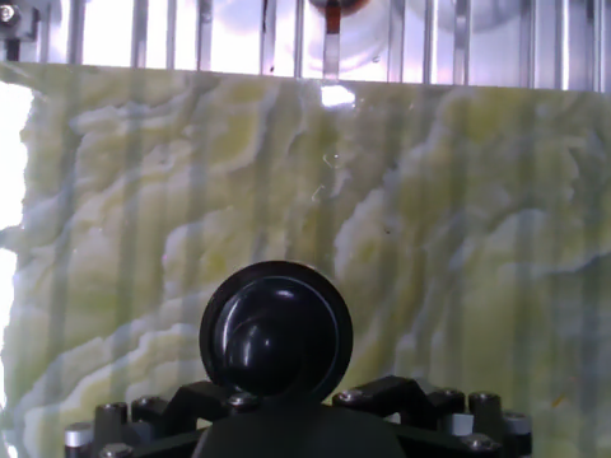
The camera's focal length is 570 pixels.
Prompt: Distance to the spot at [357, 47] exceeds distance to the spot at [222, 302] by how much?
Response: 14.8 cm

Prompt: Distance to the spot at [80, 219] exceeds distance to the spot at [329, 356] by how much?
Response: 13.9 cm

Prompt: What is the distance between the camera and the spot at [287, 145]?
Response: 35.3 cm

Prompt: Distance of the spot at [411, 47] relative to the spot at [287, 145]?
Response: 9.8 cm

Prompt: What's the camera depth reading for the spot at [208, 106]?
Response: 35.5 cm

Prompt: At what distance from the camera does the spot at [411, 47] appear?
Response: 35.6 cm

